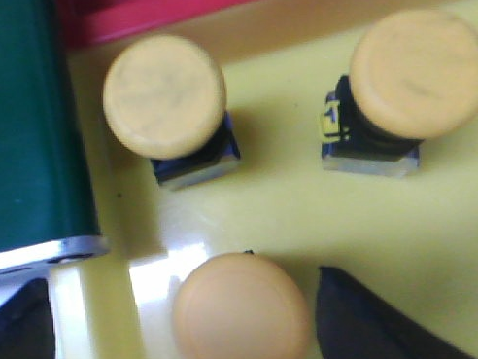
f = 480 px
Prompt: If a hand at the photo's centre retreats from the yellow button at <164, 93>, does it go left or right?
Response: Right.

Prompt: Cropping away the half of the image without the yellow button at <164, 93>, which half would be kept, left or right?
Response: Left.

